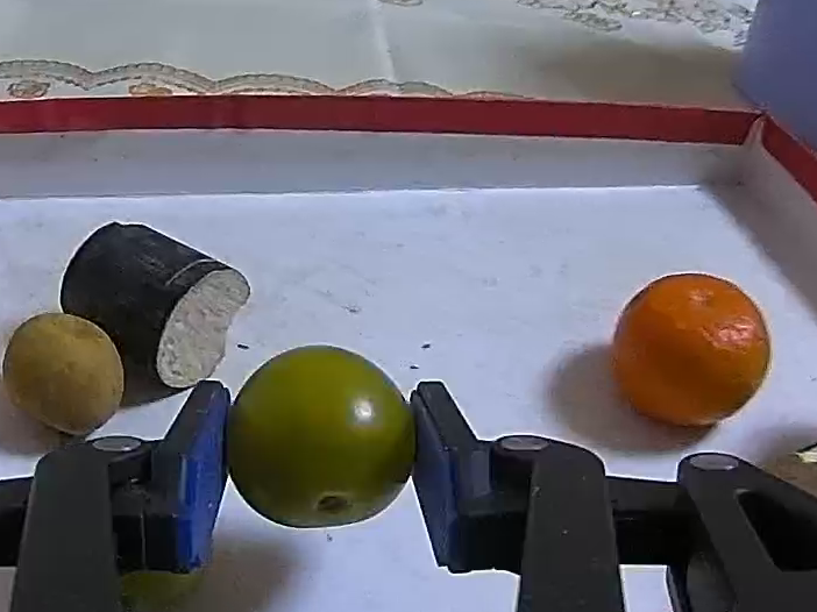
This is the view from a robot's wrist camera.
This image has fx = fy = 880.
Which direction, as seen by the camera, would carry the green round fruit at (x=317, y=446) toward the yellow-green fruit at (x=65, y=372) rather than away from it: left or right?
left
From the camera's view, to catch the green round fruit at (x=317, y=446) before it topples sideways into the yellow-green fruit at (x=65, y=372), put the support on its left or right side?
left
